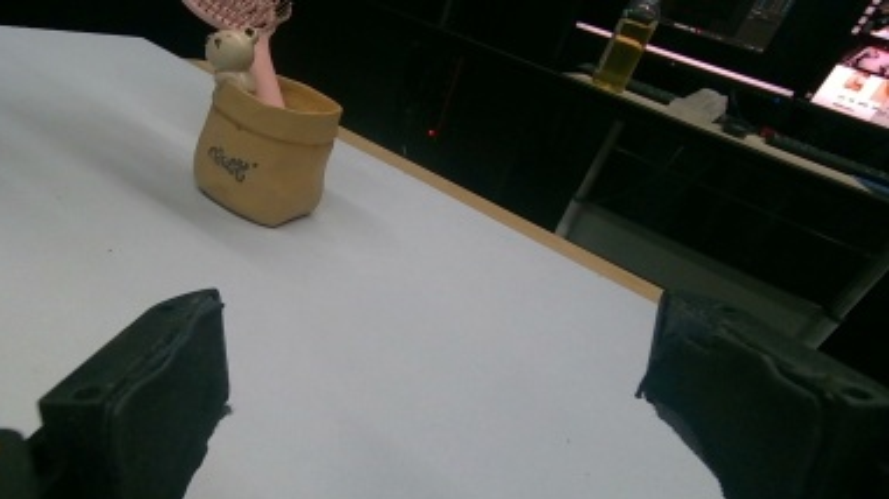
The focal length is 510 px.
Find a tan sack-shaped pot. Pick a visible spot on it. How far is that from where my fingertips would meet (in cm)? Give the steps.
Where the fingertips would meet: at (433, 309), depth: about 11.2 cm
Tan sack-shaped pot: at (264, 145), depth: about 29.5 cm
Forward = object depth - fingertip depth = 29.5 - 11.2 = 18.3 cm
Right of the fingertips: about -8.4 cm
Down from the fingertips: about -8.5 cm
Total distance = sqrt(forward^2 + right^2 + down^2) = sqrt(18.3^2 + (-8.4)^2 + (-8.5)^2) = 21.9 cm
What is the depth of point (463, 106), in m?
1.783
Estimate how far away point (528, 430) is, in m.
0.236
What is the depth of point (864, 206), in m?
0.885
